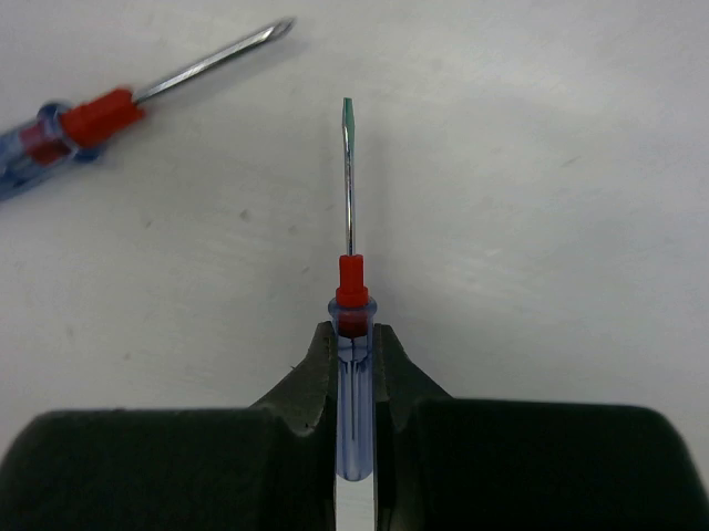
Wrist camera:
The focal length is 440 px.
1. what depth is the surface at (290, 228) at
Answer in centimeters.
Somewhere near 15.5 cm.
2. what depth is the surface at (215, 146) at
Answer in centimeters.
Somewhere near 14.7 cm.
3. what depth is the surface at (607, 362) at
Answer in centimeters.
Somewhere near 16.6 cm.
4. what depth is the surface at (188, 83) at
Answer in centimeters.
Somewhere near 14.2 cm.
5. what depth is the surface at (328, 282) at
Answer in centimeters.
Somewhere near 16.0 cm.
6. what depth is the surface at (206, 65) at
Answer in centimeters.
Somewhere near 14.1 cm.
